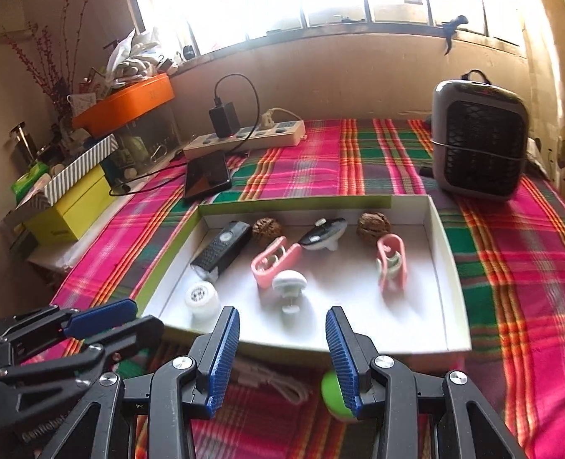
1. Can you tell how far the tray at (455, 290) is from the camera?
approx. 5.5 inches
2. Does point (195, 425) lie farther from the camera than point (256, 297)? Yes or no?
no
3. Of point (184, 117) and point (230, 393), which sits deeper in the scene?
point (184, 117)
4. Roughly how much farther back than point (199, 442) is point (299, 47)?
approx. 13.6 inches
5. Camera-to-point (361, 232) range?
approx. 8.6 inches
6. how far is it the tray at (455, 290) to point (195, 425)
approx. 7.9 inches
